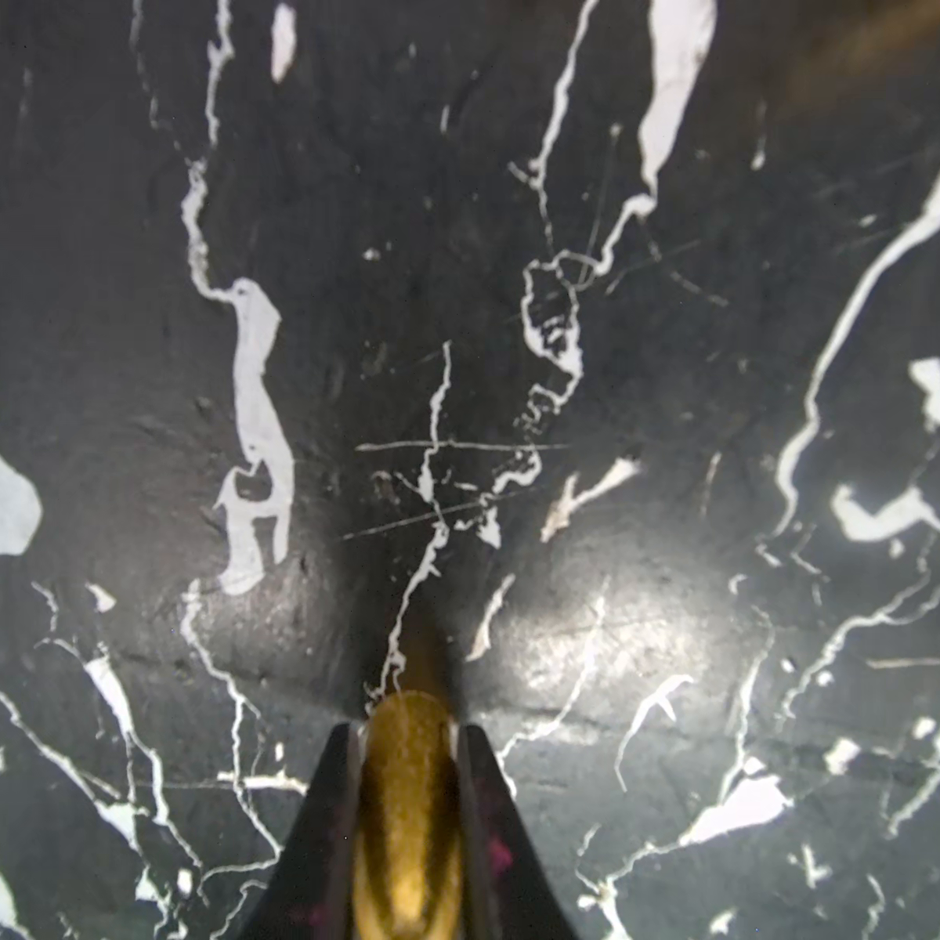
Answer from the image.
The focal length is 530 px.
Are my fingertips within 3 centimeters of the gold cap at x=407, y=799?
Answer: Yep.
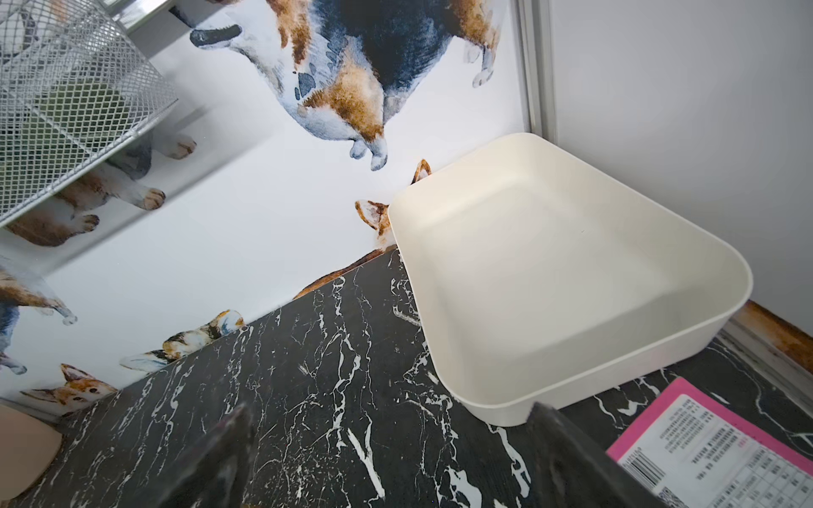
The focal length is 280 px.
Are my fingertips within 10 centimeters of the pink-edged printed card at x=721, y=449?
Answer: Nope.
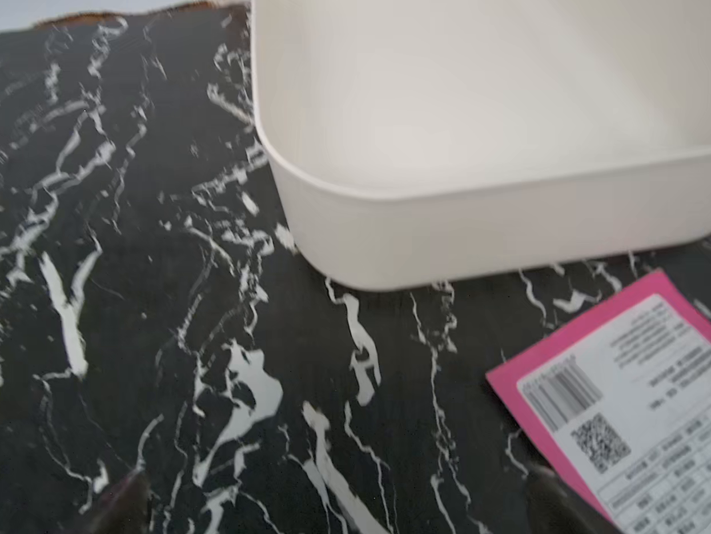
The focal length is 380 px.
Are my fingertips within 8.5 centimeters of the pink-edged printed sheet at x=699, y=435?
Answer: Nope.
